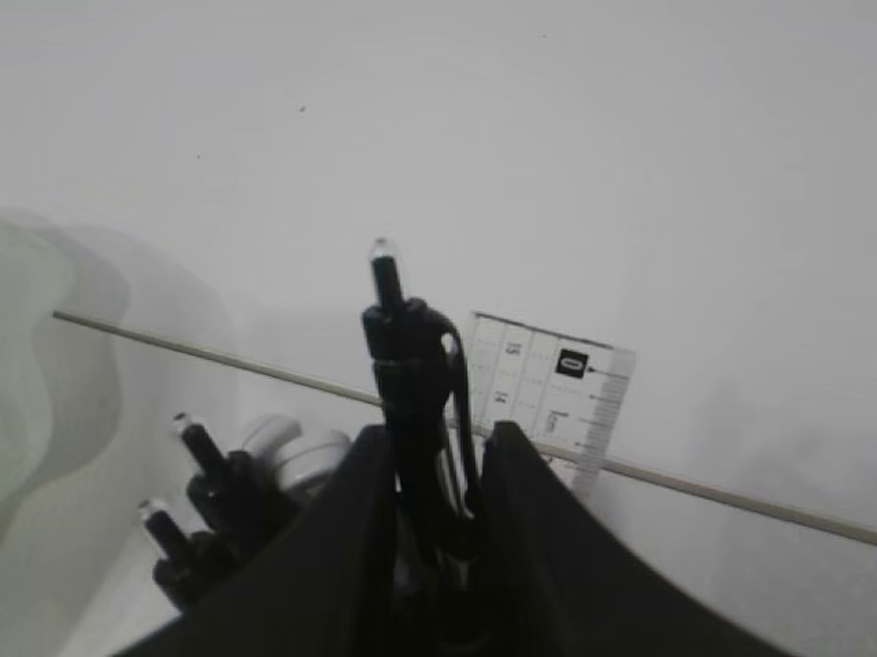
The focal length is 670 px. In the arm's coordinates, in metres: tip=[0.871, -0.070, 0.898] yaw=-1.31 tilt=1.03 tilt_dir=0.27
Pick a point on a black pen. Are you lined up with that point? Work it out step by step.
Black pen: pixel (403, 348)
Going straight down, the gripper lands at: (435, 443)
Gap right in the image ≈ -0.005 m
Gap up in the image ≈ 0.007 m
Image right, in the arm's axes = (cos(yaw), sin(yaw)) = (cos(-1.31), sin(-1.31)) = (0.258, -0.966)
Image up, in the arm's axes = (-sin(yaw), cos(yaw)) = (0.966, 0.258)
Move = gap right × image right + gap up × image up = -0.005 × (0.258, -0.966) + 0.007 × (0.966, 0.258) = (0.005, 0.007) m
Goal = tip + move = (0.871, -0.070) + (0.005, 0.007) = (0.876, -0.063) m
Length of the move = √(0.005² + 0.007²) = 0.009 m
Lined up (within 0.02 m)? 0.009 < 0.02, so yes
